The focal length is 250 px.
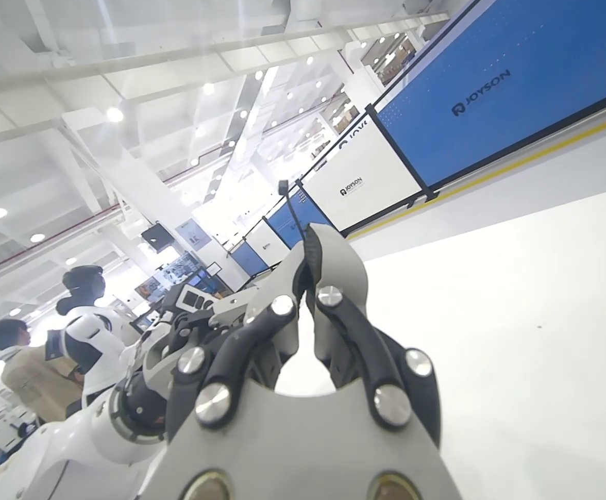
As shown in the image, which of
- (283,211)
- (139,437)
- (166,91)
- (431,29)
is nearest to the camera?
(139,437)

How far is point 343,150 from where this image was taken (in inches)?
102.71

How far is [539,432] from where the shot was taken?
0.571 feet

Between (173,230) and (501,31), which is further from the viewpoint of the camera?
(173,230)

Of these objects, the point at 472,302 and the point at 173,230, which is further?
the point at 173,230

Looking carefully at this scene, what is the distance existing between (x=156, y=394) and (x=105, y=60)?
6833 millimetres

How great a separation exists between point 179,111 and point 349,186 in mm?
5569

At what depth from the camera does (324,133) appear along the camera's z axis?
27.092 feet

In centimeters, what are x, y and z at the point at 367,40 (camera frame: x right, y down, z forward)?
(220.7, -701.1, 749.2)

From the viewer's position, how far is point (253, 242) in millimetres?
4895

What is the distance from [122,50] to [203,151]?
3021mm

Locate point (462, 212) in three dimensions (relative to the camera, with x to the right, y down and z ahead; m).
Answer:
(1.217, -0.286, 1.697)

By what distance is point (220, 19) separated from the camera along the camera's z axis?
517.2cm

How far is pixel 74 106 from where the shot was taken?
14.418 ft

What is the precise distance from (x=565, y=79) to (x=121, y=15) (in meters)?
6.334

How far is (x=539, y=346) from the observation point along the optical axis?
217 millimetres

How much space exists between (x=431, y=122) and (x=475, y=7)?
715mm

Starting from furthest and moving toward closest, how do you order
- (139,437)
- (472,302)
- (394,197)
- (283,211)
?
(283,211)
(394,197)
(472,302)
(139,437)

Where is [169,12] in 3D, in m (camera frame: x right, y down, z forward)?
(-2.572, -4.625, 4.469)

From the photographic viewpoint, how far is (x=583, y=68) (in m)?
1.347

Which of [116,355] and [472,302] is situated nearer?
[472,302]

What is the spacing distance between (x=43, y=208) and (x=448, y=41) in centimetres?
833.1

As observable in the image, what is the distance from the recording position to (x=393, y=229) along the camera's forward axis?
7.731 feet
